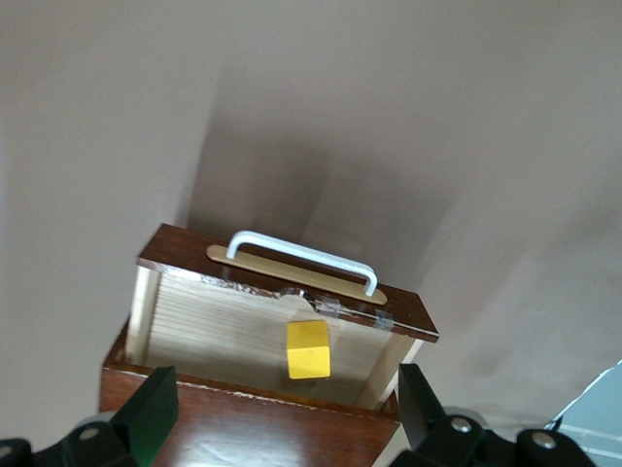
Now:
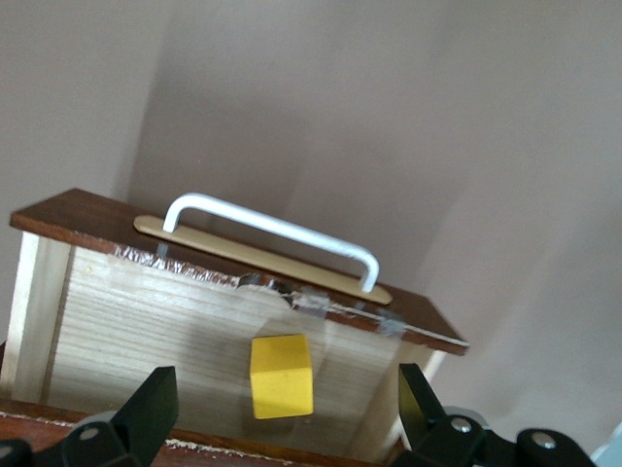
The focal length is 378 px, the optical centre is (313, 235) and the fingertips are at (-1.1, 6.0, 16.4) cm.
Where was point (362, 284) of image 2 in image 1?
[366, 290]
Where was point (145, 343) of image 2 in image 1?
[211, 325]
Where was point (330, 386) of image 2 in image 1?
[344, 355]
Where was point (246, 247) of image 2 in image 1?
[283, 264]
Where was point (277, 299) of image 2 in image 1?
[305, 302]
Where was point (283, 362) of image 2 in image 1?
[309, 342]
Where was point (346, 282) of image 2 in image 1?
[354, 288]
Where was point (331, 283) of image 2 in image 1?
[343, 290]
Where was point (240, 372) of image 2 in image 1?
[278, 344]
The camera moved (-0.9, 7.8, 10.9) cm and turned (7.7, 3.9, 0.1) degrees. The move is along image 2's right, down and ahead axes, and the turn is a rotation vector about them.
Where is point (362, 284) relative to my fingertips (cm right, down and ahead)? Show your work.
In image 1: (366, 290)
Lens distortion: small
With the camera's turn undone = (366, 290) rotated by (-7.7, -3.9, -0.1) degrees = (341, 343)
Parallax in y = 343 - 284 = 59 px
Pixels from centre = 343 - 235 = 108 px
Depth = (focal length * move down - pixels from centre * move ahead) / parallax = (378 * 7.8 - 108 * 10.9) / 59 = (2948.4 - 1177.2) / 59 = 1771.2 / 59 = 30.0 cm
Right of the camera = (x - centre x) * depth / focal length = (362 - 313) * 30.0 / 378 = 3.9 cm
Down from the camera = (y - centre y) * depth / focal length = (284 - 235) * 30.0 / 378 = 3.9 cm
From the fingertips = (right, down, depth) - fingertips = (3.9, 3.9, 30.0) - (-1.1, 6.0, 16.4) = (5.0, -2.1, 13.6) cm
Would the fingertips close on that exact spot? no
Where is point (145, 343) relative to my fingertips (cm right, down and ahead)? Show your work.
In image 1: (211, 325)
Lens distortion: small
With the camera's turn undone = (211, 325) rotated by (-7.7, -3.9, -0.1) degrees = (178, 384)
Parallax in y = 384 - 343 = 41 px
Pixels from centre = 384 - 235 = 149 px
Depth = (focal length * move down - pixels from centre * move ahead) / parallax = (378 * 7.8 - 149 * 10.9) / 41 = (2948.4 - 1624.1) / 41 = 1324.3 / 41 = 32.3 cm
Right of the camera ≈ -14.6 cm
Down from the camera ≈ 9.4 cm
From the fingertips = (right, down, depth) - fingertips = (-14.6, 9.4, 32.3) - (-1.1, 6.0, 16.4) = (-13.5, 3.4, 15.9) cm
Would the fingertips close on that exact spot? no
